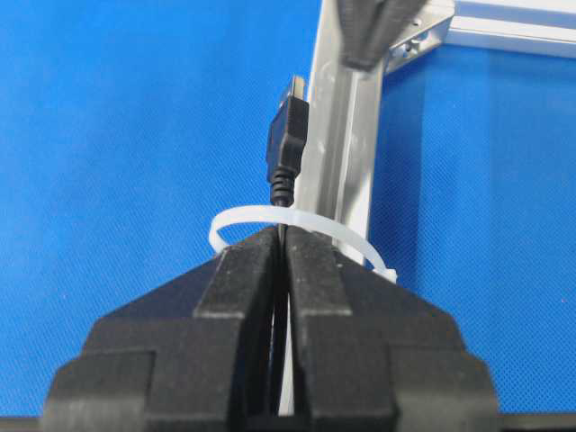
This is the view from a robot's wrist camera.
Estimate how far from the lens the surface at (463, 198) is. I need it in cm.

24.4 cm

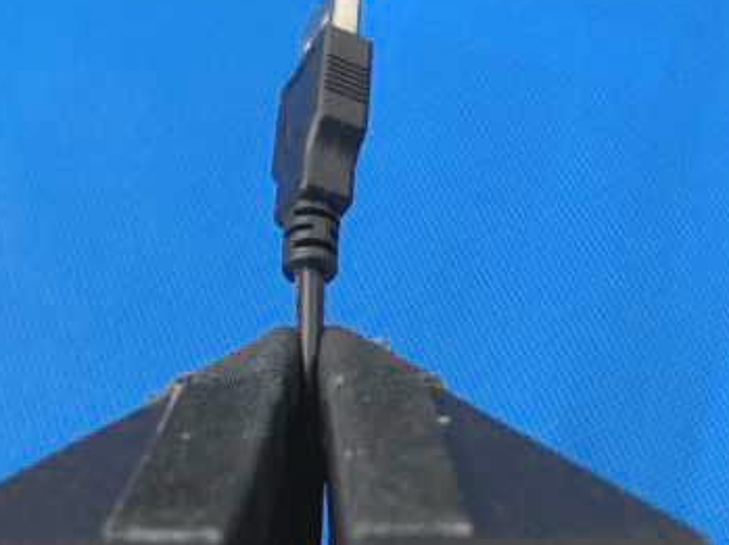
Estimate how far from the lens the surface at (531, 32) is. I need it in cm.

30.1 cm

